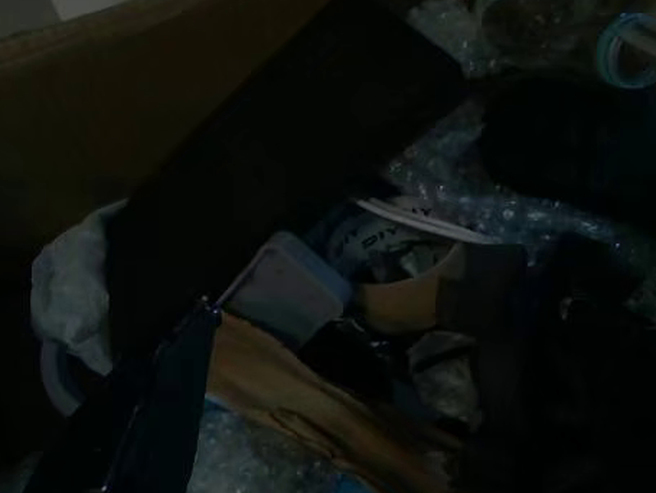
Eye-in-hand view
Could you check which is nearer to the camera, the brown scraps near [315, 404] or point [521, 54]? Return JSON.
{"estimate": "brown scraps near [315, 404]"}
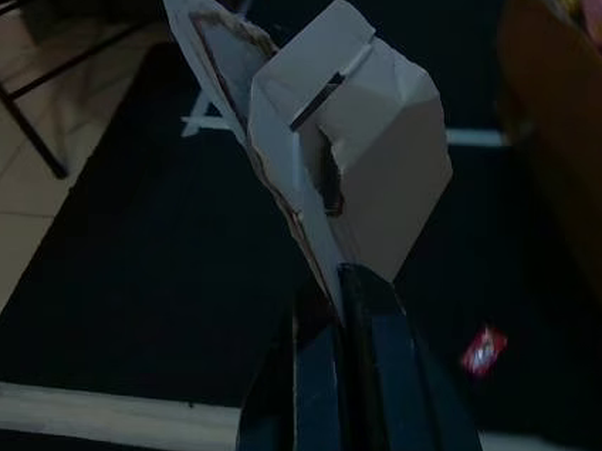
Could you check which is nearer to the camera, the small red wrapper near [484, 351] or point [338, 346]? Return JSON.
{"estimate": "point [338, 346]"}
